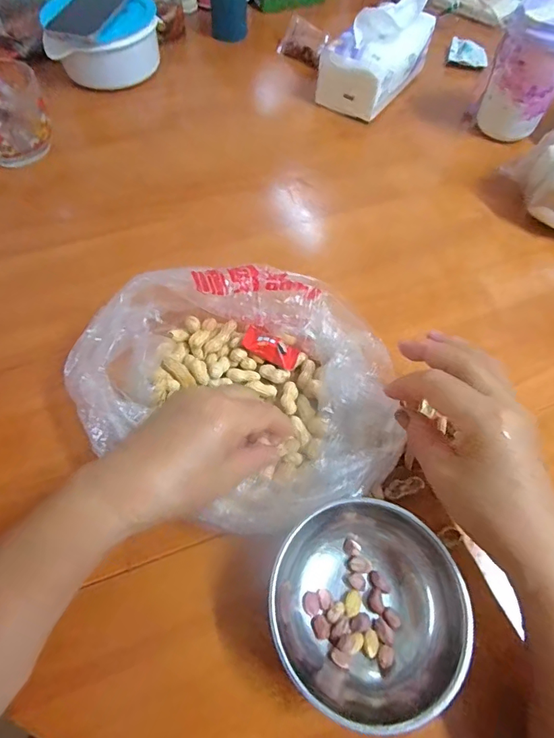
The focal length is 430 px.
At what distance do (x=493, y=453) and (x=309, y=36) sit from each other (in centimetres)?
70.8

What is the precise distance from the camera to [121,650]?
0.30 m

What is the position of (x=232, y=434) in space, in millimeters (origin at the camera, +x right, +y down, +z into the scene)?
(-29, 42, 280)

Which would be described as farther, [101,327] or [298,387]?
[298,387]

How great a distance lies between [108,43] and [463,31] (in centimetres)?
56.7

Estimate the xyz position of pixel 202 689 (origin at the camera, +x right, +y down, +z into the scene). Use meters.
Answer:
(-0.048, 0.207, 0.289)

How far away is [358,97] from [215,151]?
20.5cm

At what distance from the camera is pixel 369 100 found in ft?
1.84

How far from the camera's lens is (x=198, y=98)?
65.1cm

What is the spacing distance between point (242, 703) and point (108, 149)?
0.64 m

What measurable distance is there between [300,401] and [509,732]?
248 mm

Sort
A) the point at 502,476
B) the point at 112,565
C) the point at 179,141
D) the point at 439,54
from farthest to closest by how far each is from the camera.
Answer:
the point at 439,54, the point at 179,141, the point at 112,565, the point at 502,476

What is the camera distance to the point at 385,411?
1.121 feet

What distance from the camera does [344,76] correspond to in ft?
1.83

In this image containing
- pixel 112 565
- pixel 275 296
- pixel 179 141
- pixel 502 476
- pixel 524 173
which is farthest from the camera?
pixel 179 141

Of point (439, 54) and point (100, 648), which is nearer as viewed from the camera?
point (100, 648)

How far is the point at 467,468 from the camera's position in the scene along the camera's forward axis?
25.5 centimetres

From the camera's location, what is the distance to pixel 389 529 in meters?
0.31

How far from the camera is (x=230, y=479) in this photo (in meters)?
0.29

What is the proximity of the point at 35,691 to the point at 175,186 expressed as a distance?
0.51 m

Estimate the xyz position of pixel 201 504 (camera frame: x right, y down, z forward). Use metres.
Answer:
(-0.047, 0.085, 0.275)

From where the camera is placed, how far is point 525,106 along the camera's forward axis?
516 millimetres

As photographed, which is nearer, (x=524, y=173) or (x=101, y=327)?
(x=101, y=327)
